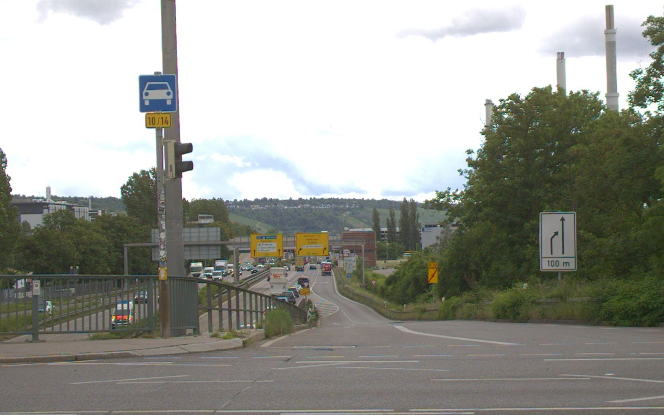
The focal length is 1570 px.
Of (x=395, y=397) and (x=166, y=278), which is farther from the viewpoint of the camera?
(x=166, y=278)

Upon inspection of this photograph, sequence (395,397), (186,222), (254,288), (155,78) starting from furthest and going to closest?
(254,288), (186,222), (155,78), (395,397)

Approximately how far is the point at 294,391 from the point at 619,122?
67.1 m

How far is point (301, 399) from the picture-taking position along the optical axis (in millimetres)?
13142

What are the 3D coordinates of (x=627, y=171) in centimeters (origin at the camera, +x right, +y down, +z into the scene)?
(1040, -126, 5512)

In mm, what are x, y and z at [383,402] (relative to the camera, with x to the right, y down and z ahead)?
(418, 1582, 12838)

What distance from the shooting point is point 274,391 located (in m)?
14.2

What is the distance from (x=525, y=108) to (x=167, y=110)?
55504mm

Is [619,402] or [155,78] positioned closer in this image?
[619,402]

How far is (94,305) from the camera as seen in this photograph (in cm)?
2423

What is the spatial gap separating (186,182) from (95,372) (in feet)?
32.9

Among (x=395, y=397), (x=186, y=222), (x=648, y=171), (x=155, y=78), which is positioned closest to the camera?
(x=395, y=397)

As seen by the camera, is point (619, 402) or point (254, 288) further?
point (254, 288)

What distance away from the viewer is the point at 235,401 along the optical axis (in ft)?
43.0

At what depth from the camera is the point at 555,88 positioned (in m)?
78.8

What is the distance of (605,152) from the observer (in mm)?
67126

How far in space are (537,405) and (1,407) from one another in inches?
232

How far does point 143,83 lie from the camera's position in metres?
25.0

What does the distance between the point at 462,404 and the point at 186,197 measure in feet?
51.6

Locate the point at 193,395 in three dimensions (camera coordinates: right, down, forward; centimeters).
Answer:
(-120, 163, 1370)

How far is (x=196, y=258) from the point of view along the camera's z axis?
2774cm

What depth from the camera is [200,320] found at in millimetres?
26609

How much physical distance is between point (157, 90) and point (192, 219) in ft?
11.3
